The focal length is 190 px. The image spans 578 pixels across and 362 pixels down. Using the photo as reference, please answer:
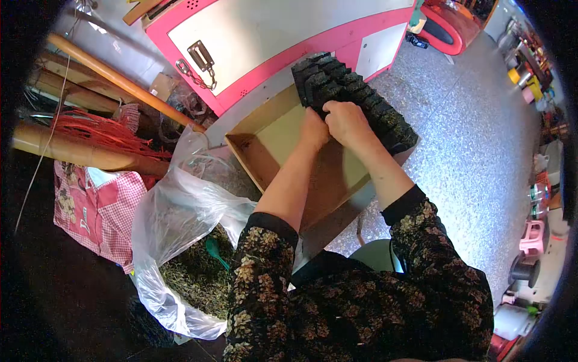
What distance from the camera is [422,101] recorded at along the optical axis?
105.9 centimetres

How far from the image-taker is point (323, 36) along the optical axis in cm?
50.9

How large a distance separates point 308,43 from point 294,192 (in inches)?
21.18

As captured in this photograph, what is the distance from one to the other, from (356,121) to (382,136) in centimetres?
8.8

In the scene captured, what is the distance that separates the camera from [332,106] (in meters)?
0.308

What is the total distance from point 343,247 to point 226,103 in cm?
85.9

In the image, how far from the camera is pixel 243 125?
1.348 ft

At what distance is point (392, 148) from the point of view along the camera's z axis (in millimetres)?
336

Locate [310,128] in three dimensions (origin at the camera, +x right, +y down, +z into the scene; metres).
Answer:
(0.032, -0.096, 0.344)

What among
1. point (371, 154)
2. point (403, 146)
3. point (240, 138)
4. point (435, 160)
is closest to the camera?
point (371, 154)

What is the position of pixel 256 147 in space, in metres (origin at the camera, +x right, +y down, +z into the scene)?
(-0.097, -0.081, 0.463)

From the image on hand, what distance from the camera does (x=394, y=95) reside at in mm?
1078

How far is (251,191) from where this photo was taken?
1.228ft

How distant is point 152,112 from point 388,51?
4.520 ft

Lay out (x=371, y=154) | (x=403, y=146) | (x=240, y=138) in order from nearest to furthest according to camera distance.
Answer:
(x=371, y=154), (x=403, y=146), (x=240, y=138)

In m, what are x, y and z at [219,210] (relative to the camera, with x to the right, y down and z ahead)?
(-0.136, 0.058, 0.316)

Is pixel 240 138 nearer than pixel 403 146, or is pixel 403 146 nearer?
pixel 403 146

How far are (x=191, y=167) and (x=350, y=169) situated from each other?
0.388 metres

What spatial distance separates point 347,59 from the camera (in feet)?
2.245

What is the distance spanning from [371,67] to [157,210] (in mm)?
1267

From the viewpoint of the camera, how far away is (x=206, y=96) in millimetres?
419

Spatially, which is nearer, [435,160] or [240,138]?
[240,138]
